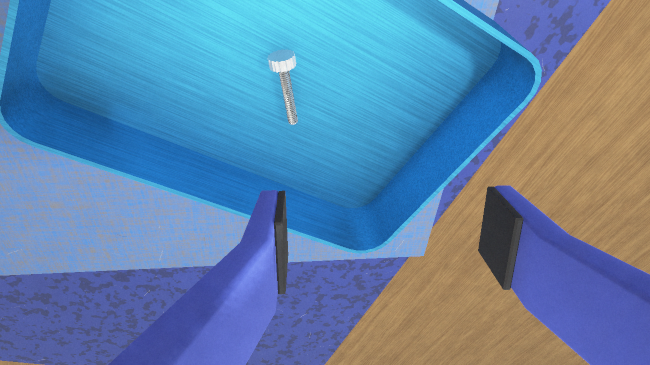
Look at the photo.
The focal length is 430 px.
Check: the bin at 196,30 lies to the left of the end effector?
Yes

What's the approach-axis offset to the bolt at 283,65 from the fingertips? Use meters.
0.196

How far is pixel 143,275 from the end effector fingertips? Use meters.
0.404

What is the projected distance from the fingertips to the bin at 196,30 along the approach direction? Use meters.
0.204

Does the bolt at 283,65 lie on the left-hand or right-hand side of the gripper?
left

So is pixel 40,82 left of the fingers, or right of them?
left

